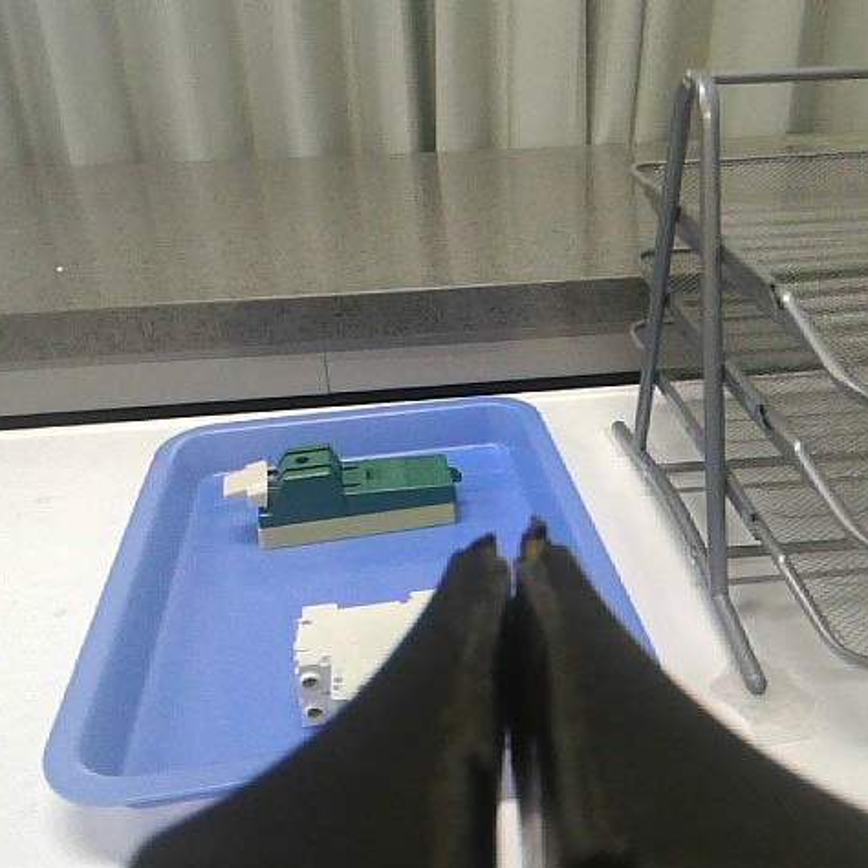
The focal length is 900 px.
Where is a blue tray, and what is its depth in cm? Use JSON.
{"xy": [180, 700], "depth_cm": 42.9}
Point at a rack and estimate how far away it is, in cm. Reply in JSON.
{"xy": [856, 282], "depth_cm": 47.4}
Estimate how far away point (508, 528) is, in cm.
55.7
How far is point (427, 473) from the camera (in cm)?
56.4
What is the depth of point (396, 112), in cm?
118.9
